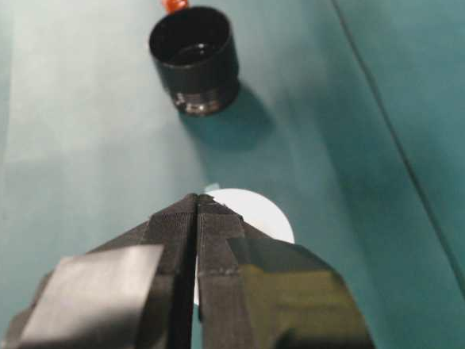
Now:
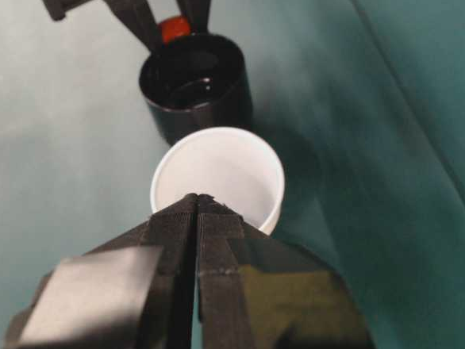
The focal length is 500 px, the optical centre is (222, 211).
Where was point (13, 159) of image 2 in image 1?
[25, 186]
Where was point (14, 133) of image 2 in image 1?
[28, 161]
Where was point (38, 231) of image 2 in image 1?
[46, 260]
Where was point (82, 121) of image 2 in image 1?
[95, 156]
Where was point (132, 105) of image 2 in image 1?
[146, 146]
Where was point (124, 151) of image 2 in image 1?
[135, 190]
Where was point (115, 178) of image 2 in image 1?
[125, 216]
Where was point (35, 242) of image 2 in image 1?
[42, 271]
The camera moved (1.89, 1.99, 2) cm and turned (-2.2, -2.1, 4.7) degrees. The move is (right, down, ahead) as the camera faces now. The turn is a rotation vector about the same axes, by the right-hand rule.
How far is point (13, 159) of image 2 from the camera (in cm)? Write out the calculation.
Match in image 1: (25, 186)
Lens distortion: small
Without the rotation = (25, 186) rotated by (2.2, 2.1, -4.7) degrees = (43, 183)
Shift in x = 43 - 13 = 30 px
Pixels from centre = 43 - 222 = -179 px
Depth = (focal length * move right - pixels from centre * move ahead) / shift = (500 * 1.89 - (-179) * 2) / 30 = (945 - (-358)) / 30 = 1303 / 30 = 43.4 cm
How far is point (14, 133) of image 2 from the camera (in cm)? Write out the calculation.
Match in image 1: (28, 161)
Lens distortion: small
Without the rotation = (28, 161) rotated by (2.2, 2.1, -4.7) degrees = (44, 158)
Shift in x = 44 - 14 = 30 px
Pixels from centre = 44 - 222 = -178 px
Depth = (focal length * move right - pixels from centre * move ahead) / shift = (500 * 1.89 - (-178) * 2) / 30 = (945 - (-356)) / 30 = 1301 / 30 = 43.4 cm
